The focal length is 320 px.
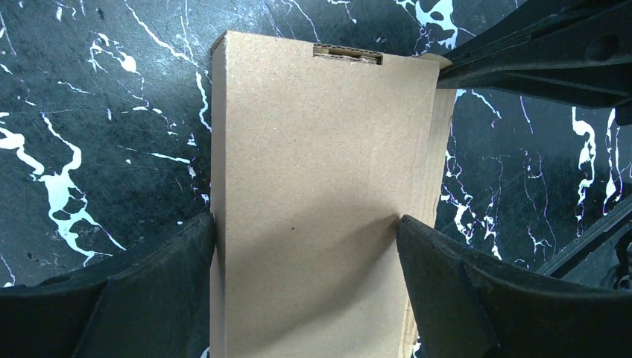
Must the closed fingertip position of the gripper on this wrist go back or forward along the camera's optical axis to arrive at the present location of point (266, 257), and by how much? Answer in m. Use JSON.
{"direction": "back", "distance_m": 0.024}

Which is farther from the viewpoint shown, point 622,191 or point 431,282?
point 622,191

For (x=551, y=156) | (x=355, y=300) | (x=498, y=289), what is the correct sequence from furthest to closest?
(x=551, y=156), (x=355, y=300), (x=498, y=289)

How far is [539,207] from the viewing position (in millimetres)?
269

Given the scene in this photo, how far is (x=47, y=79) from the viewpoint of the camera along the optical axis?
0.426ft

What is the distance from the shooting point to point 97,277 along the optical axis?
7.5 centimetres

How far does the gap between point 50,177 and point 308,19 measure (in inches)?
5.52

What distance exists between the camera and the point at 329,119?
0.122m

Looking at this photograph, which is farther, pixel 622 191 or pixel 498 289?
pixel 622 191

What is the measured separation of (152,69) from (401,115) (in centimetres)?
11.1

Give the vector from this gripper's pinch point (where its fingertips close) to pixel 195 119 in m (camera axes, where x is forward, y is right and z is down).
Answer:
(0.005, -0.053, -0.048)

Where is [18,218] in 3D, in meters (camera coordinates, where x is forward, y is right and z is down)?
(0.137, -0.126, 0.016)

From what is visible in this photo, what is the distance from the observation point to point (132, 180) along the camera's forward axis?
0.150m

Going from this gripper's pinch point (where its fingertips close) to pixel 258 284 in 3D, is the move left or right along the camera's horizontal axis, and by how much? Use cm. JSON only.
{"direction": "left", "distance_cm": 1.8}

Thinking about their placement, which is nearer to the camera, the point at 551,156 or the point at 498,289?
the point at 498,289

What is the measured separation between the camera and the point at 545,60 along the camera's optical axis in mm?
119

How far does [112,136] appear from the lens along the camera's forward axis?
14.3cm

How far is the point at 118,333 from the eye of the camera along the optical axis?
0.073 m

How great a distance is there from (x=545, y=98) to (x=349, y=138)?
0.107m

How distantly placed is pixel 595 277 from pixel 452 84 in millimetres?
318

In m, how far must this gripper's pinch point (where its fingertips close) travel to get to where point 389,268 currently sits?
0.046

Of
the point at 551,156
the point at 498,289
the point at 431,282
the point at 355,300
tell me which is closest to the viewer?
the point at 498,289

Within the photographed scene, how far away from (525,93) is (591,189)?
207 mm

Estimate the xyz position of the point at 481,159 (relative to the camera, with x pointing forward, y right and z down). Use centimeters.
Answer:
(23.1, 12.4, -1.6)

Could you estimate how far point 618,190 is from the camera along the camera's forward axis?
308 mm

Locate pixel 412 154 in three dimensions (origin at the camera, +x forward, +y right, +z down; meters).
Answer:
(0.141, 0.045, -0.012)

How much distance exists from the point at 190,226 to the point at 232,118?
0.146ft
